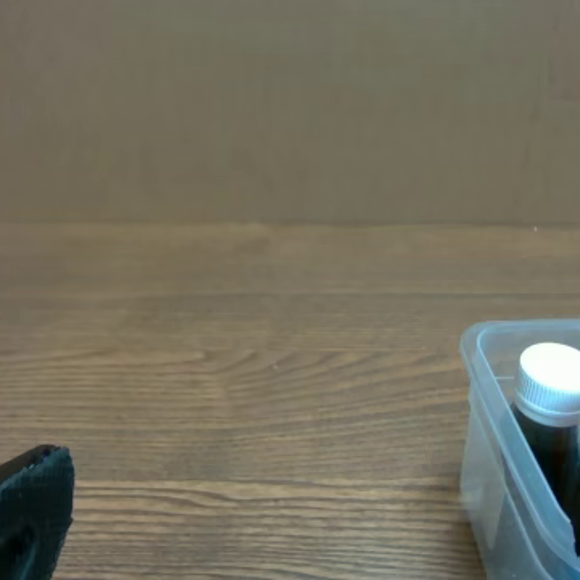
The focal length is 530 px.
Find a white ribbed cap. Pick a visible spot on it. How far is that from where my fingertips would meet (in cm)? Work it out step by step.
Where the fingertips would meet: pixel (316, 476), depth ≈ 9.5 cm
White ribbed cap: pixel (556, 368), depth ≈ 20.4 cm
Ahead = object depth - fingertip depth = 20.4 - 9.5 = 10.9 cm
Right of the fingertips ≈ 9.3 cm
Down from the fingertips ≈ -0.4 cm
Distance = sqrt(ahead^2 + right^2 + down^2) = sqrt(10.9^2 + 9.3^2 + (-0.4)^2) = 14.3 cm
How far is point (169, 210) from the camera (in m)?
0.61
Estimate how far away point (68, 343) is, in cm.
40.8
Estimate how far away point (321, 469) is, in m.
0.30
